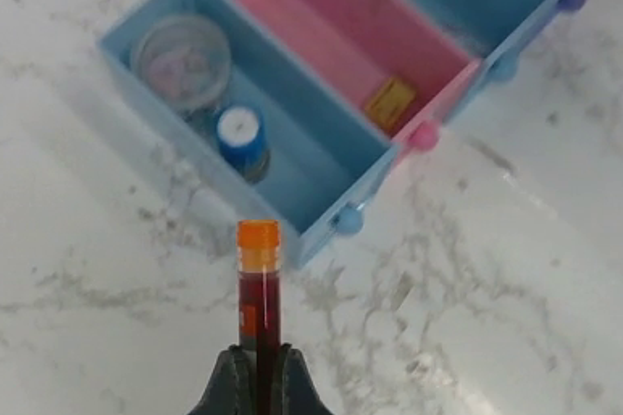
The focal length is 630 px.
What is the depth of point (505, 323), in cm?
40.3
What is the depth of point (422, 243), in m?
0.413
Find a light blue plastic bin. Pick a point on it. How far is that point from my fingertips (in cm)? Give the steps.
Where the fingertips would meet: pixel (263, 366), depth: about 14.9 cm
Light blue plastic bin: pixel (331, 159), depth: about 41.0 cm
Ahead = object depth - fingertip depth = 41.0 - 14.9 = 26.1 cm
Right of the fingertips: about 4.1 cm
Down from the fingertips: about -10.1 cm
Straight-line distance = sqrt(ahead^2 + right^2 + down^2) = sqrt(26.1^2 + 4.1^2 + (-10.1)^2) = 28.3 cm
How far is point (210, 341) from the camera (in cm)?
39.1
